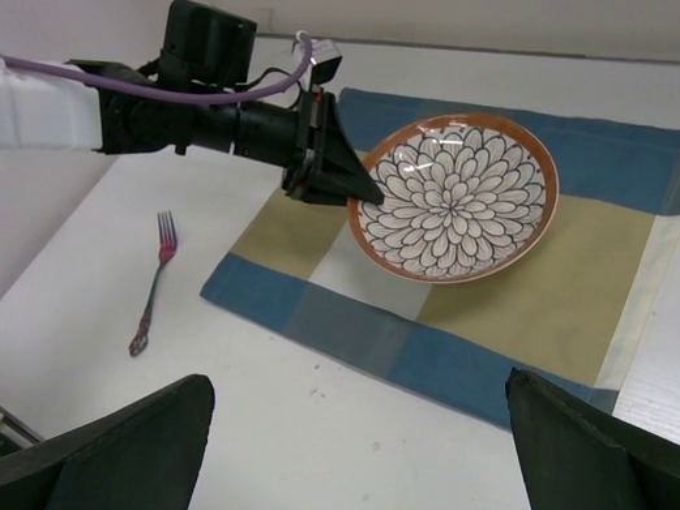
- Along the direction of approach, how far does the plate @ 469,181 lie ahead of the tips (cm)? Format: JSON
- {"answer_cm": 37.1}
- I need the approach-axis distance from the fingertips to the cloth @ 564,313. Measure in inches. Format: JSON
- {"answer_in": 9.0}
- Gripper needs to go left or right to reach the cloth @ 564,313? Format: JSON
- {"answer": "right"}
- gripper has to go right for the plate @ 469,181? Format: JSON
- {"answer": true}
